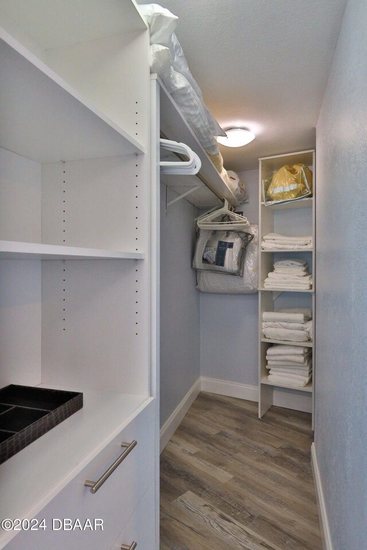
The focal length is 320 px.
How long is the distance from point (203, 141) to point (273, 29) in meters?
0.56

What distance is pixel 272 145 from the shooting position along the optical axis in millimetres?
2553

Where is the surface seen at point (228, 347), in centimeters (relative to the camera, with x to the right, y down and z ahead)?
(45, 73, 325)

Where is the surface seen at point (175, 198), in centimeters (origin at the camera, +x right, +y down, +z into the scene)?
(-6, -60, 253)

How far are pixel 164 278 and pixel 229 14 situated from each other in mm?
1568

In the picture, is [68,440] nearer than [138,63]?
Yes

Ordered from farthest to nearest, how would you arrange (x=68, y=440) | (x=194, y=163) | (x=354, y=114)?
(x=194, y=163)
(x=354, y=114)
(x=68, y=440)

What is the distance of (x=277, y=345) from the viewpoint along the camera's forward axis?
2850mm

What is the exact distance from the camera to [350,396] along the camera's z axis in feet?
3.39

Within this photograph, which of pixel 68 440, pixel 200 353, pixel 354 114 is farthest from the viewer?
pixel 200 353

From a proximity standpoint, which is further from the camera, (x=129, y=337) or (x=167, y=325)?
(x=167, y=325)

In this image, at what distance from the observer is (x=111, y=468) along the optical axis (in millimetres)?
844

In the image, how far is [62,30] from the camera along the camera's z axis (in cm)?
108

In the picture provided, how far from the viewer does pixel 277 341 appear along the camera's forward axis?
267 cm

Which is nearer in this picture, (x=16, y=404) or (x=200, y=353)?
(x=16, y=404)

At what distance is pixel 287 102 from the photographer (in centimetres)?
188

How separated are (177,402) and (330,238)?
72.3 inches

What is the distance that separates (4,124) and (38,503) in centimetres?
91

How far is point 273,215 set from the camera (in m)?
3.03

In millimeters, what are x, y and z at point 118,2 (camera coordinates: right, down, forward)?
(-192, -814, 968)

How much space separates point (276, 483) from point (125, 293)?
1627 mm

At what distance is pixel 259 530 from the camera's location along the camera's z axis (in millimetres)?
1604

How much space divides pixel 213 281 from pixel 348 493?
2.14 meters
